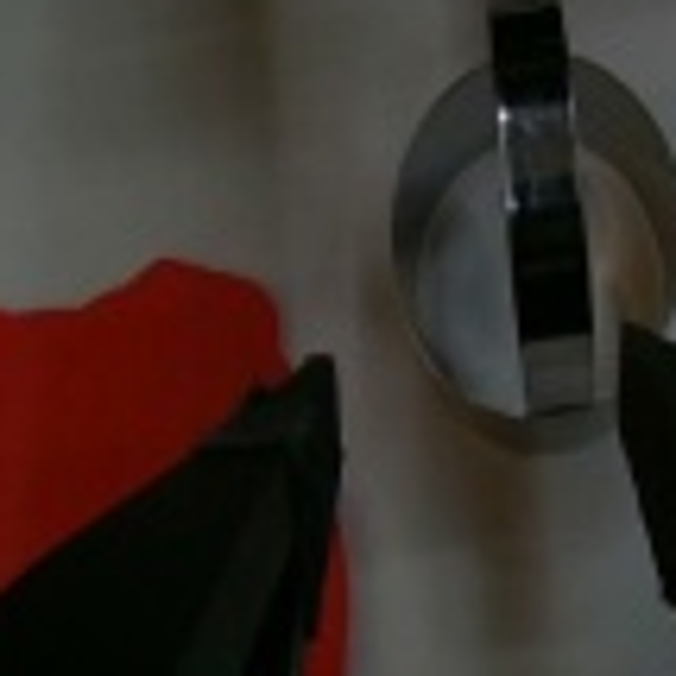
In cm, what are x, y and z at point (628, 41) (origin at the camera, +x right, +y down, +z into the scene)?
(7.1, -5.4, 23.3)

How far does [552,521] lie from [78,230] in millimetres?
127

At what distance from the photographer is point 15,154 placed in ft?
0.84

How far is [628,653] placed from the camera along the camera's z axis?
208 mm

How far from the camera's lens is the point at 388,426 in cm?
22.8

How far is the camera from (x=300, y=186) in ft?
0.80

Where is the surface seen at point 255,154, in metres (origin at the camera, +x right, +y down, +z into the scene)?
(-0.020, -0.034, 0.246)

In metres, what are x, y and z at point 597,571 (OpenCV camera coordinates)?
(0.056, 0.038, 0.212)

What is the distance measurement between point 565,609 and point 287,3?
0.429 ft

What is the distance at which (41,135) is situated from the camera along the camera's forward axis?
0.842 feet

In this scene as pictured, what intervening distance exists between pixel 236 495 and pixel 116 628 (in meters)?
0.02

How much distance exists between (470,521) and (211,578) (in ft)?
0.46

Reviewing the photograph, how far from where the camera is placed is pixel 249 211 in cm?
24.4

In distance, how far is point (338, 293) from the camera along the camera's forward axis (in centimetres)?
23.6

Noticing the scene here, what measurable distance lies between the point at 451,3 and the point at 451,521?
0.10 meters

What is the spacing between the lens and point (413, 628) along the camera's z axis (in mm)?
219

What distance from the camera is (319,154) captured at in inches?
9.57
